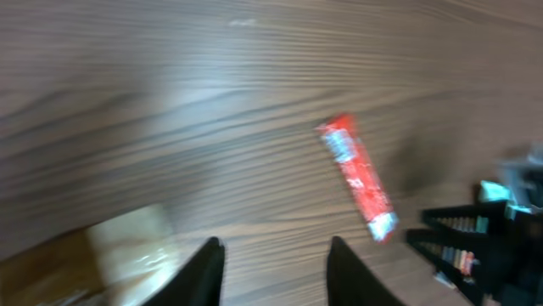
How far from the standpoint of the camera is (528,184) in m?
0.209

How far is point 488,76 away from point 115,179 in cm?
45.3

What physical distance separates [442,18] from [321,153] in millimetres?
219

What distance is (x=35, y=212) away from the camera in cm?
19.3

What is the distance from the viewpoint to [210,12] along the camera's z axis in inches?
8.62

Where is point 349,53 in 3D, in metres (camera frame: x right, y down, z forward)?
(0.077, -0.100, 0.275)

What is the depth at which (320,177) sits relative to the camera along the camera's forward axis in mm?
282

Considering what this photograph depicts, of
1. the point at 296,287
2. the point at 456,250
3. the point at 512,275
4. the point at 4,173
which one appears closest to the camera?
the point at 4,173

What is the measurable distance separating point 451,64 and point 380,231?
22.1 cm

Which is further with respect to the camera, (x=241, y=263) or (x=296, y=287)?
(x=296, y=287)

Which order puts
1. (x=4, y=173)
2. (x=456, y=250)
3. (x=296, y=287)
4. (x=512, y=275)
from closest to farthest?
(x=4, y=173), (x=512, y=275), (x=456, y=250), (x=296, y=287)

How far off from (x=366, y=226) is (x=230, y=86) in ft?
0.718

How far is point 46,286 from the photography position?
19.1 centimetres

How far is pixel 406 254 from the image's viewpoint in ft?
1.156

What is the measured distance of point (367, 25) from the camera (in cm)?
27.8

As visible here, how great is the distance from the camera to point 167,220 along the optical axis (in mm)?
229

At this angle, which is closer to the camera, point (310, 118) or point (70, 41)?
point (70, 41)

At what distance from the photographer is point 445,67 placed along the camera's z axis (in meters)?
0.330

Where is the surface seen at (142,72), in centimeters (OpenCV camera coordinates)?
(-9.8, -6.1, 20.6)

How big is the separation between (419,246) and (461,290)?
1.85 inches

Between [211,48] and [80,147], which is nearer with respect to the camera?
[80,147]

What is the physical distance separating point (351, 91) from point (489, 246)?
179 mm

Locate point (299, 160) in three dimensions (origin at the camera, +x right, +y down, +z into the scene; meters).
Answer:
(0.025, 0.006, 0.270)
